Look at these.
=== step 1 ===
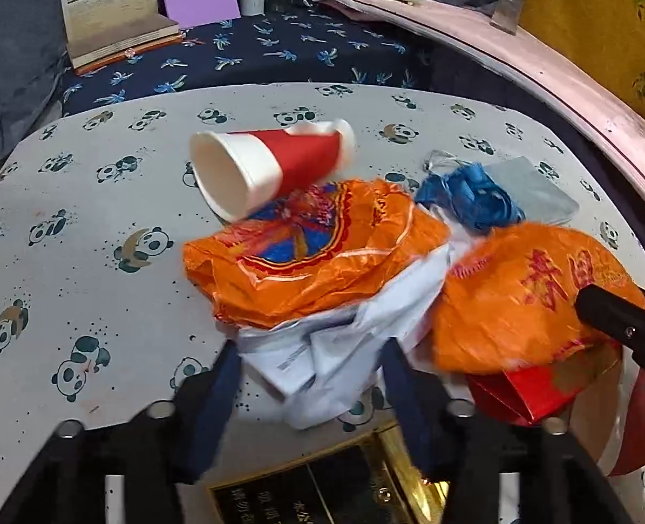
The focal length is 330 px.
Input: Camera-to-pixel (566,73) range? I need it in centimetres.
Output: 56.2cm
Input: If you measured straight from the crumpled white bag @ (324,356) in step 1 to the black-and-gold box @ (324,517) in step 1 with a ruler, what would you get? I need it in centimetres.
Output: 6.5cm
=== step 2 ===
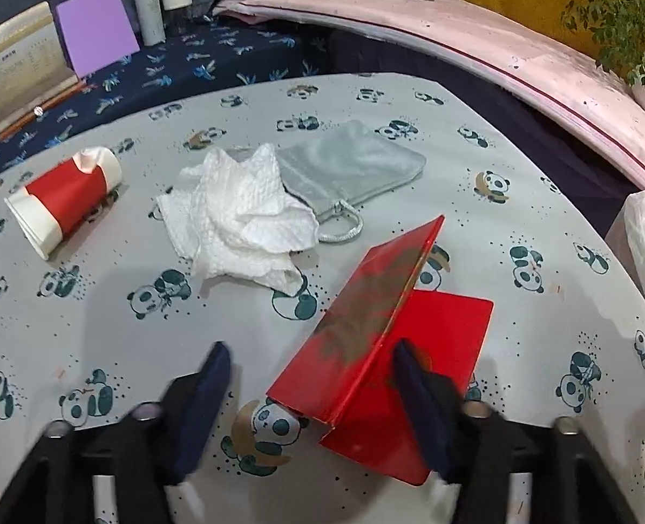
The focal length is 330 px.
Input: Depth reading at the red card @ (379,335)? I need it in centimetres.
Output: 10.1cm
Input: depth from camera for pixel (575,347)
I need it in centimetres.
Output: 14.0cm
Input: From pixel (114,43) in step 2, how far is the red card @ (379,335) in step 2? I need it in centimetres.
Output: 82.1cm
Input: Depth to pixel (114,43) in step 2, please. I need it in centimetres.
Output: 51.7cm
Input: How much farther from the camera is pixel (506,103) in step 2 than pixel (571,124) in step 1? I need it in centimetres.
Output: 5.9cm
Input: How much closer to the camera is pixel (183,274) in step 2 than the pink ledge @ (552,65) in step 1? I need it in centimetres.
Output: 39.7cm
